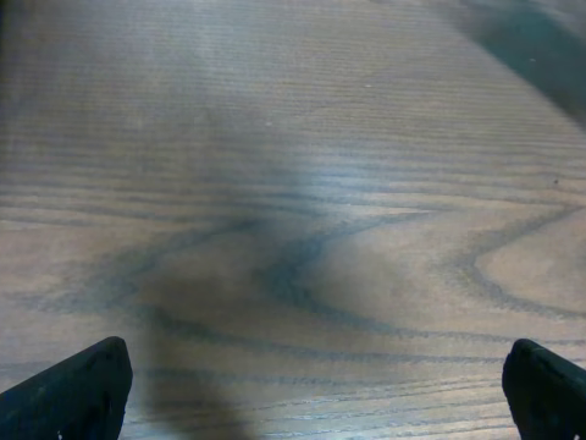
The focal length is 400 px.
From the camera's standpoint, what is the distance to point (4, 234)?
21.1 cm

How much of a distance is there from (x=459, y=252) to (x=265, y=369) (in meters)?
0.134

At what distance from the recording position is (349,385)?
204 millimetres

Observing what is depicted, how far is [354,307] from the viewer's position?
0.716 feet

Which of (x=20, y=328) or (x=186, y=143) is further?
(x=186, y=143)

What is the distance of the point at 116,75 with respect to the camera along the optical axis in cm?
25.4

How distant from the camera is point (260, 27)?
282 millimetres

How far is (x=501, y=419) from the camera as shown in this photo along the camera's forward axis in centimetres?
20.5

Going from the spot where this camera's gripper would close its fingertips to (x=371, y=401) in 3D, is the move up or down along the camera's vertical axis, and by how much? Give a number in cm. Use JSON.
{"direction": "down", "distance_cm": 6.0}

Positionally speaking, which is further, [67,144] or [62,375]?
[67,144]

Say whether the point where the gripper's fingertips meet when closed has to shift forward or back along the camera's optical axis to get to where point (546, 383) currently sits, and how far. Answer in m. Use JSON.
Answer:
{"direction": "back", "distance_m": 0.018}

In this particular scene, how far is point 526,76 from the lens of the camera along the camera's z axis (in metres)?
0.297

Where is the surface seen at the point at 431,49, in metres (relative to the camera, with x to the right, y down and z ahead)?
(0.106, -0.130, 0.295)

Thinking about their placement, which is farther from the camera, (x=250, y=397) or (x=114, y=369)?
(x=250, y=397)

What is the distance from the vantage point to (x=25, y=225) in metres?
0.214

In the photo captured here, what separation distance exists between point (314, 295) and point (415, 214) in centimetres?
8.2

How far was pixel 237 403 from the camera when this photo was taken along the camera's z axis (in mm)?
195

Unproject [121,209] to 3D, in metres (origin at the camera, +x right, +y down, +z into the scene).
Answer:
(-0.094, -0.006, 0.223)

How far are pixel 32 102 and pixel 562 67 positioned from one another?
14.94 inches

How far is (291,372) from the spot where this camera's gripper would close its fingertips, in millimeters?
116

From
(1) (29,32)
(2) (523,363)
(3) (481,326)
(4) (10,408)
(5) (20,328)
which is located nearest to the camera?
(4) (10,408)

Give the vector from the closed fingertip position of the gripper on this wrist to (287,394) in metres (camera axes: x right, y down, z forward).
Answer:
(-0.007, 0.054, 0.104)

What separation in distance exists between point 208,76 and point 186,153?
0.193 ft

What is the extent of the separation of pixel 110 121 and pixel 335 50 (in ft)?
0.519

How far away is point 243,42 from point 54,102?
125 mm

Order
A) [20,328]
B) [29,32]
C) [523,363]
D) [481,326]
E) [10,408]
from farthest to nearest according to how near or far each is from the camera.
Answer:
[29,32] > [481,326] > [20,328] > [523,363] > [10,408]

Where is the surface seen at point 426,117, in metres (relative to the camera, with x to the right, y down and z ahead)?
(0.093, -0.071, 0.271)
